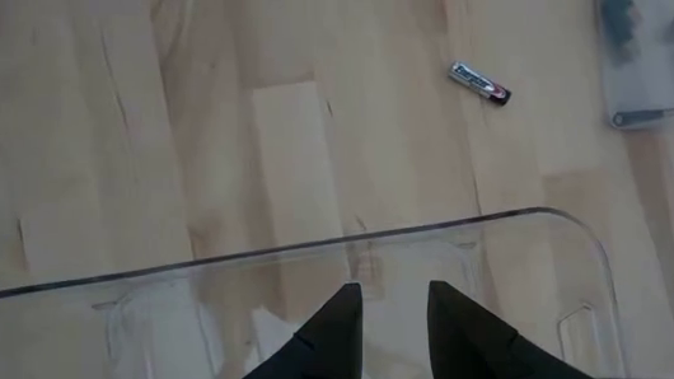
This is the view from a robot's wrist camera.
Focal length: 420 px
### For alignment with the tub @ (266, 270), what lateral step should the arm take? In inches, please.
The lateral offset of the tub @ (266, 270) from the gripper fingertips is 2.4 inches left.

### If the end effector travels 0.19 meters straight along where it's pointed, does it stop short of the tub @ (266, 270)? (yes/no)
no

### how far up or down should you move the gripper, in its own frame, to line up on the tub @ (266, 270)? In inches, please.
The TCP, moving up or down in the gripper's frame to center on the tub @ (266, 270), needs to go 2.3 inches down.

